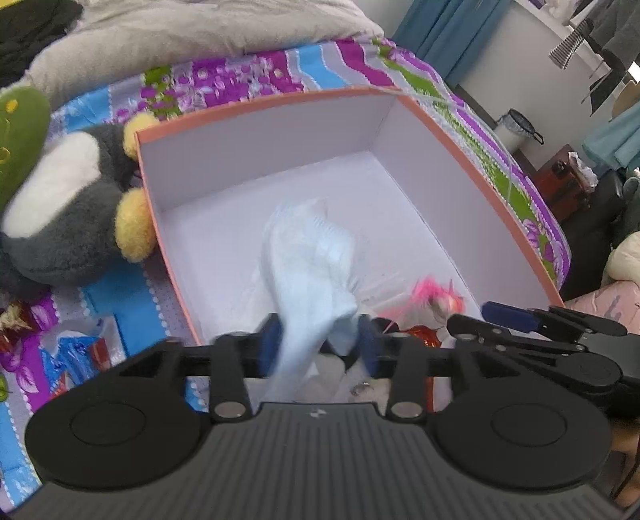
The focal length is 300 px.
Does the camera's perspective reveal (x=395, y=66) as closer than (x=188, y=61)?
No

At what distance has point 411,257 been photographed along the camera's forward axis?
0.36m

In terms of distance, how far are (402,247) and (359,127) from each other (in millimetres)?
161

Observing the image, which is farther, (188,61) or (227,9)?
(227,9)

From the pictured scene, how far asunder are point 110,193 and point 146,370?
0.619 ft

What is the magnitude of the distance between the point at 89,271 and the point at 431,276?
14.17 inches

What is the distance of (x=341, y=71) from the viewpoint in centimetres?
50.2

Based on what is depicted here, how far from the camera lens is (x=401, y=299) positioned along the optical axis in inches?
12.74

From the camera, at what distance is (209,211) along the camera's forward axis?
31.3 centimetres

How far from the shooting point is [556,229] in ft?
1.65

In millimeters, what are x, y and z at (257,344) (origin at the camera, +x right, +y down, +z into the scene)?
(-23, 34, 104)

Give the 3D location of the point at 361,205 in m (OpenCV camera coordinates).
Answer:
(0.052, -0.059, 0.372)

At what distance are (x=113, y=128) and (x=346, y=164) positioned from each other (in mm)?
294

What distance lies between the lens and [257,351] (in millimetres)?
101

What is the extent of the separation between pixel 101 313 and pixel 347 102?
13.41 inches

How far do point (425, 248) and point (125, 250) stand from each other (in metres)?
0.33

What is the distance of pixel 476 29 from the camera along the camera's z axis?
1.38 m

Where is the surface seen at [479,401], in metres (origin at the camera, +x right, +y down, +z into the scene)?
(0.038, 0.036, 0.058)

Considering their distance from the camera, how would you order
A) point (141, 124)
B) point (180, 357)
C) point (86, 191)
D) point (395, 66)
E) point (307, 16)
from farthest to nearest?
point (395, 66) → point (307, 16) → point (141, 124) → point (86, 191) → point (180, 357)

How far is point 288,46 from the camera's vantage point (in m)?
0.47

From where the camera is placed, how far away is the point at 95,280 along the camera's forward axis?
0.20m

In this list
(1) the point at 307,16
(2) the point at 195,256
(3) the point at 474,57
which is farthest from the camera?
(3) the point at 474,57

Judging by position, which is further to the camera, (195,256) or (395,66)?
(395,66)
